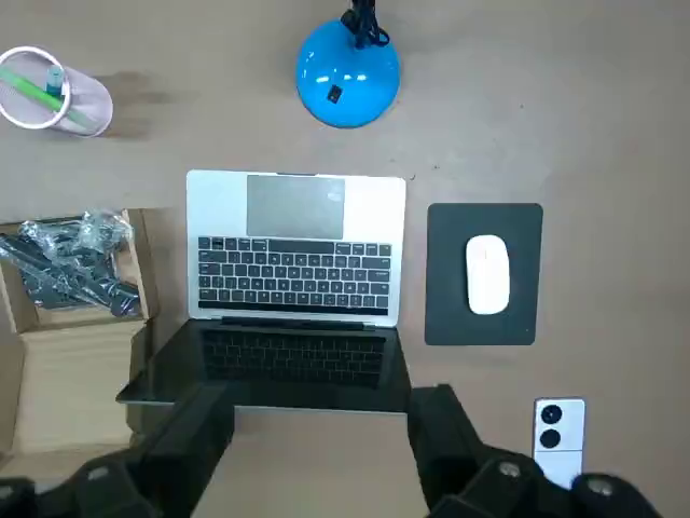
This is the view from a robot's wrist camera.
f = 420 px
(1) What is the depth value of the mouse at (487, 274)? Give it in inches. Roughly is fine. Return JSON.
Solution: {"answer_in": 23}
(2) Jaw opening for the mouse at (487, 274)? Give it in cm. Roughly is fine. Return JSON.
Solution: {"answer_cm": 6}
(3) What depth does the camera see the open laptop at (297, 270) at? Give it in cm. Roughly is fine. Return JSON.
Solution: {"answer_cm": 60}
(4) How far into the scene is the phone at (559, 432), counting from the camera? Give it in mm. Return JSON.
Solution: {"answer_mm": 633}
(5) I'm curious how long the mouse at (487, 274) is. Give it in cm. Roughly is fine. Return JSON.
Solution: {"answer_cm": 11}
